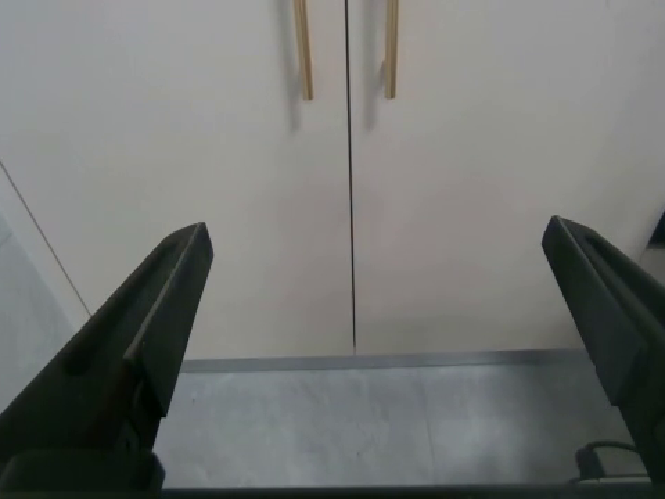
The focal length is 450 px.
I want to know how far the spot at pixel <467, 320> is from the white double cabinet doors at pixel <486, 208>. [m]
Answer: 0.225
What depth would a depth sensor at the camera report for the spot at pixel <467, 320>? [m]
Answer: 0.709
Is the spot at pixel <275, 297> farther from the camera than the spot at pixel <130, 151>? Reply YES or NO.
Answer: YES
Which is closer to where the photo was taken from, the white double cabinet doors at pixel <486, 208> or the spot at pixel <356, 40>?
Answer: spot at pixel <356, 40>
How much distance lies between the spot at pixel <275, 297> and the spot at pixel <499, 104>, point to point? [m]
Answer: 0.394
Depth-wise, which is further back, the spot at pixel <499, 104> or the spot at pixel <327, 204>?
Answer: spot at pixel <327, 204>
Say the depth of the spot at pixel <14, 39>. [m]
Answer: 0.423
